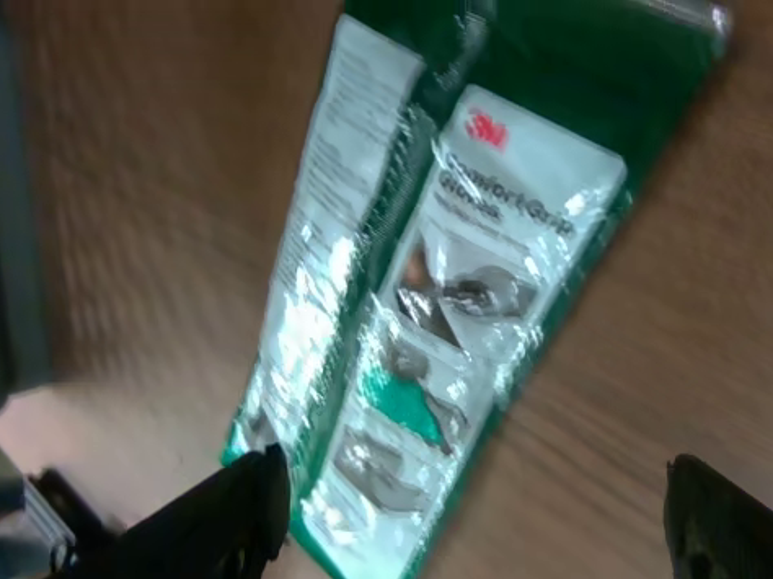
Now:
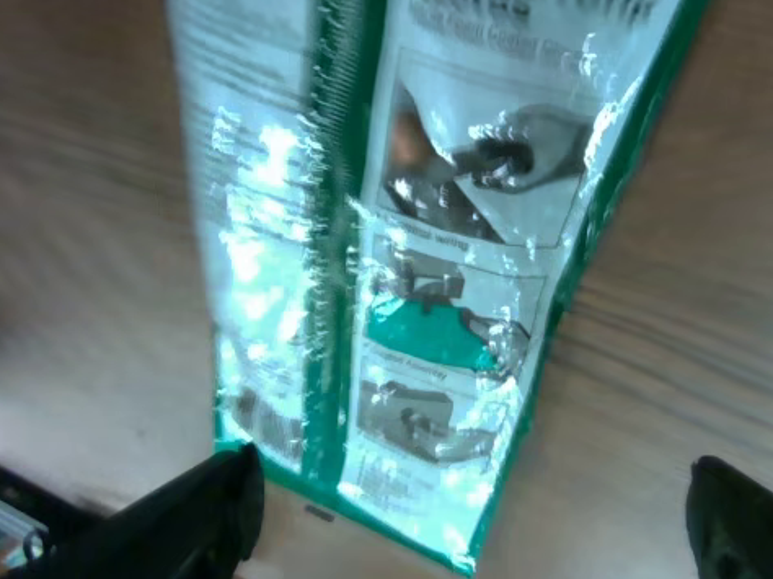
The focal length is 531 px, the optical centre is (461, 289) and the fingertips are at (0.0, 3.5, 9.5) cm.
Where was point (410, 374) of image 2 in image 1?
[378, 428]
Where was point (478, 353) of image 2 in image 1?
[429, 424]
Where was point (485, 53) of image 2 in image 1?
[472, 230]
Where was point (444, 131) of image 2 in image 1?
[439, 267]
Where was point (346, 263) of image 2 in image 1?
[357, 334]
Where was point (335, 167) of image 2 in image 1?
[367, 271]
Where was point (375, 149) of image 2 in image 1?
[394, 267]
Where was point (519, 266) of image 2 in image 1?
[468, 368]
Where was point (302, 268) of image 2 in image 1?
[329, 330]
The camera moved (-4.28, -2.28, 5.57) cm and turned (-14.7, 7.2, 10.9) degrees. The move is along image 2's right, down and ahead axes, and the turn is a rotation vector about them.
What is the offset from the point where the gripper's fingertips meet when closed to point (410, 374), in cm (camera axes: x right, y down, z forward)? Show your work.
Same point in image 1: (378, 428)
Lens distortion: small
Without the rotation = (378, 428) rotated by (14.7, -7.2, -10.9) degrees = (327, 310)
Parallax in x = 327 - 410 = -83 px
Pixels from centre = 327 - 461 = -134 px
Depth = (focal length × move right - pixels from centre × move ahead) / parallax = (531 × (-4.28) - (-134) × 5.57) / (-83) = (-2272.68 - (-746.38)) / (-83) = -1526.3 / (-83) = 18.4 cm
Right of the camera = (x - centre x) × depth / focal length = (410 - 461) × 18.4 / 531 = -1.8 cm
Down from the camera = (y - centre y) × depth / focal length = (374 - 289) × 18.4 / 531 = 2.9 cm
From the fingertips = (right, down, depth) - fingertips = (-1.8, 2.9, 18.4) - (0.0, 3.5, 9.5) = (-1.8, -0.6, 8.9) cm
Between the fingers? no
